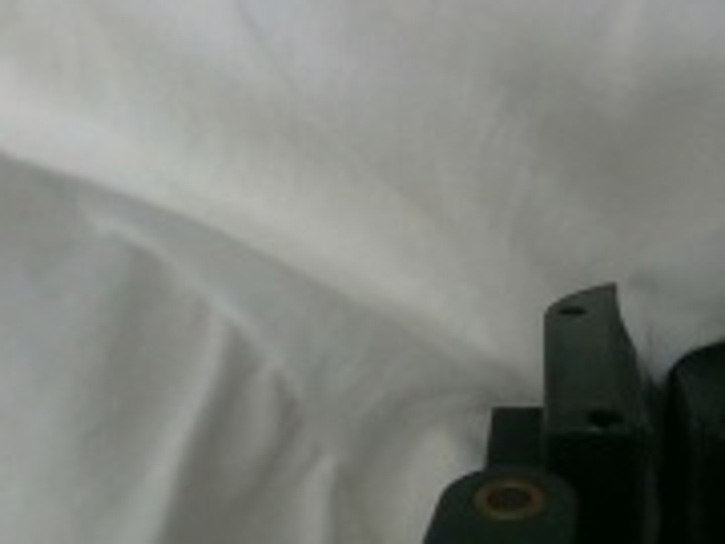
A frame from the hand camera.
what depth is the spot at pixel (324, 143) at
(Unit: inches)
5.3
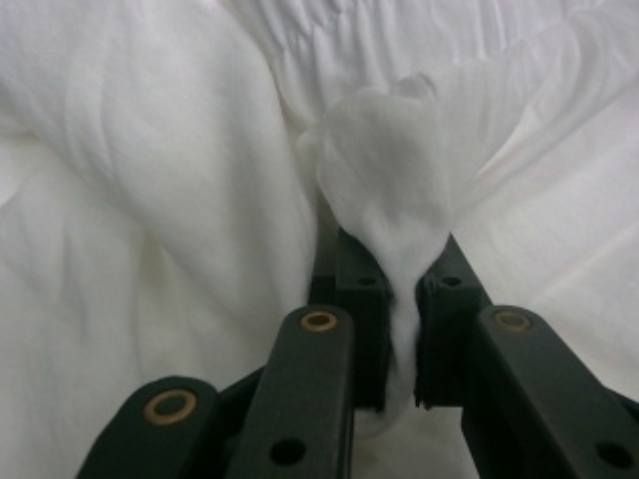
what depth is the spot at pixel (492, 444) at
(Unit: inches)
2.7
